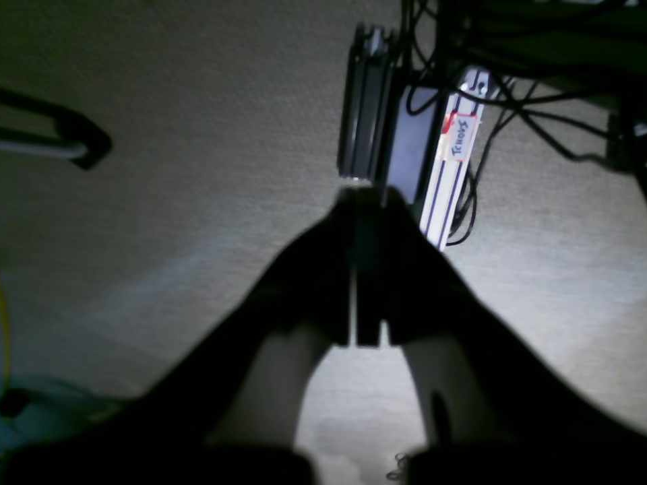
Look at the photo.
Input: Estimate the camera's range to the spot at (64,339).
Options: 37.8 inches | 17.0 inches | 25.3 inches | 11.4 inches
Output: 37.8 inches
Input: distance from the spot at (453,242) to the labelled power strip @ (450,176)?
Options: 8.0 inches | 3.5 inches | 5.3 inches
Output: 8.0 inches
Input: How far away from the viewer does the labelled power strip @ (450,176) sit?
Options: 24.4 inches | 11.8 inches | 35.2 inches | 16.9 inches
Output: 24.4 inches
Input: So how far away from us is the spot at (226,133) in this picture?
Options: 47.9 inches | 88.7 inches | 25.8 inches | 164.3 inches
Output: 25.8 inches
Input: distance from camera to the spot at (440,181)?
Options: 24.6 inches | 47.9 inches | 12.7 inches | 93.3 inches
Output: 24.6 inches
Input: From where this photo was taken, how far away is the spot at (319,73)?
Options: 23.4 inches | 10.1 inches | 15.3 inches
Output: 23.4 inches
